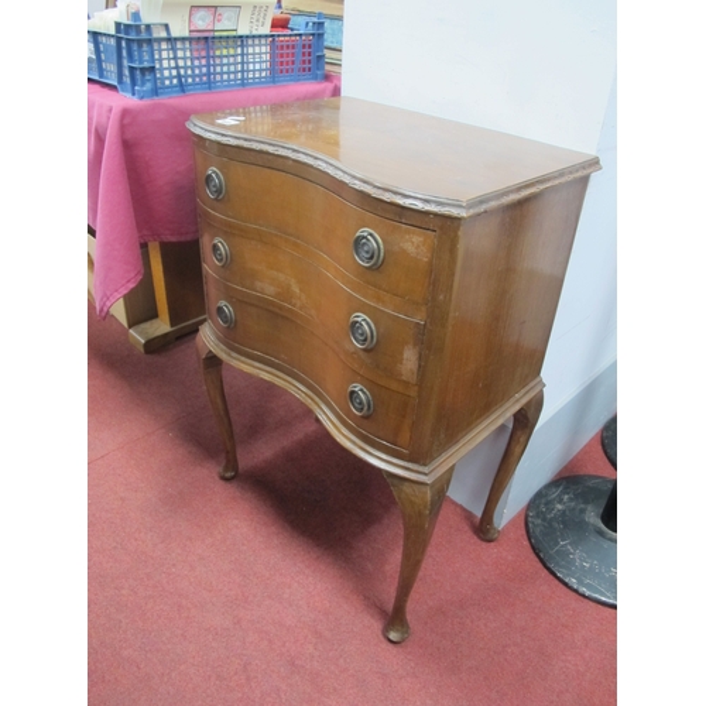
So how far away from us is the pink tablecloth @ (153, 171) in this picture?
188 centimeters
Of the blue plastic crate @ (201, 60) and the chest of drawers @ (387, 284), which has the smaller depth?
the chest of drawers
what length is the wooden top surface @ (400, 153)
60 centimeters
